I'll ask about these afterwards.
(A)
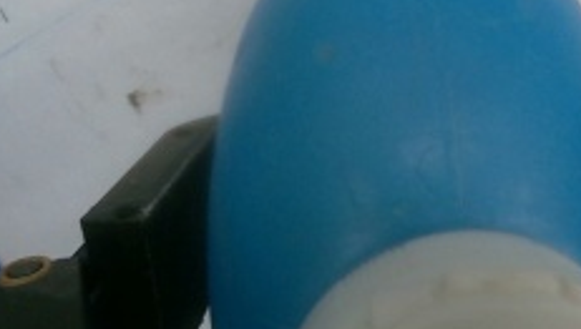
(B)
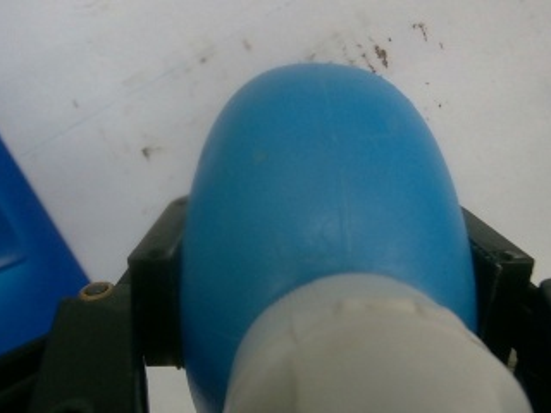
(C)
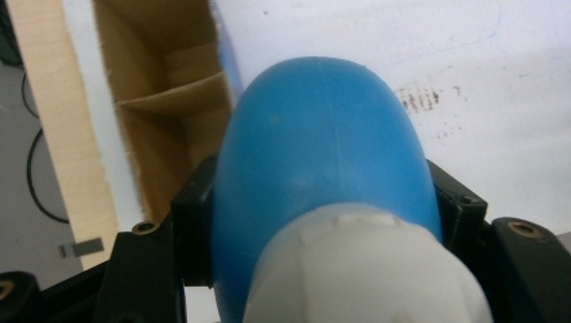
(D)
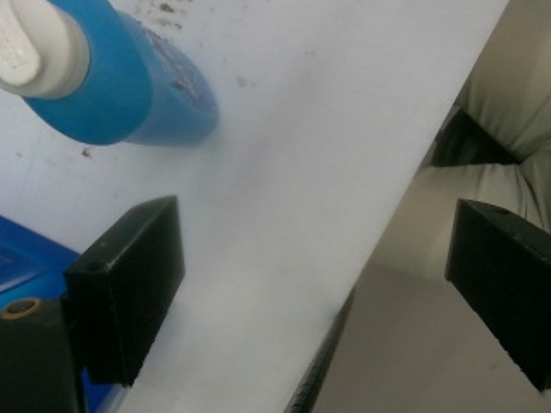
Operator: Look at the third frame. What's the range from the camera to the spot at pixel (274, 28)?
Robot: 16.1 in.
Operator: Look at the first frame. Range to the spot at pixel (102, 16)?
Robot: 8.6 in.
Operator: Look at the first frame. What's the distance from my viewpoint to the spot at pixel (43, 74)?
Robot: 8.8 in.
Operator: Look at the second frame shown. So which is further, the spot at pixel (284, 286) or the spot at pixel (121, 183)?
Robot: The spot at pixel (121, 183).
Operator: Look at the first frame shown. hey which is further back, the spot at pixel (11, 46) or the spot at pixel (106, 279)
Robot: The spot at pixel (11, 46).
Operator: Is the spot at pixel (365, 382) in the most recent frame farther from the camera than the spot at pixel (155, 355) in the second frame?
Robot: Yes.
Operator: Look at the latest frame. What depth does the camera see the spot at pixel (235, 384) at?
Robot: 13.8 in.
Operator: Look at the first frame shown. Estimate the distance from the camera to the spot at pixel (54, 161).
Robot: 9.1 in.
